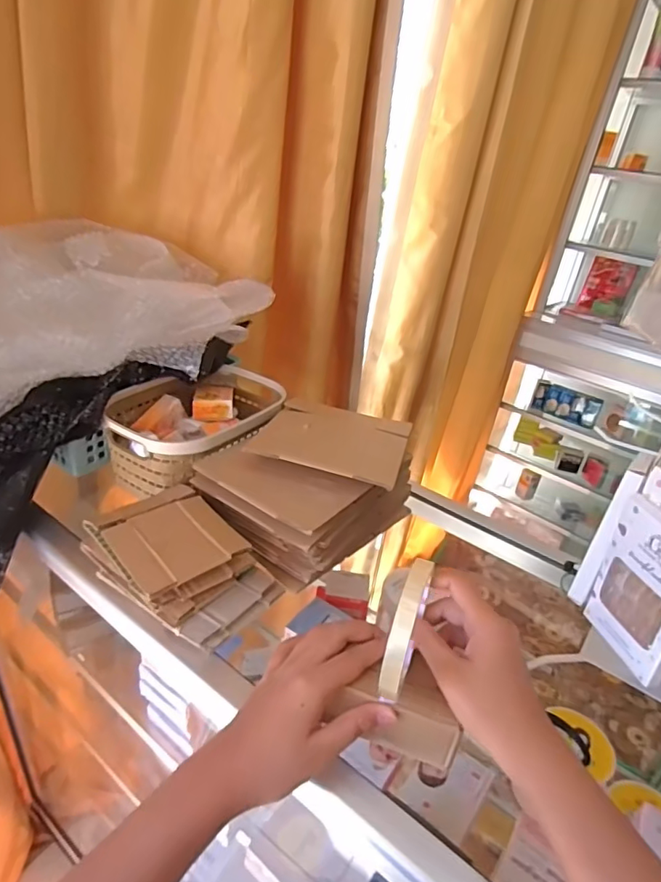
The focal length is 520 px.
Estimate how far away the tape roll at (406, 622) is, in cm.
36.2
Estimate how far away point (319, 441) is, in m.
0.593
